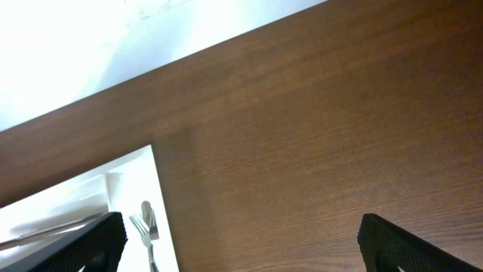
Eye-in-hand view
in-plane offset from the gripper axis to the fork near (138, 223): left 17.1 centimeters, down 23.3 centimeters
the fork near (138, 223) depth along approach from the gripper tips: 23.8 centimeters
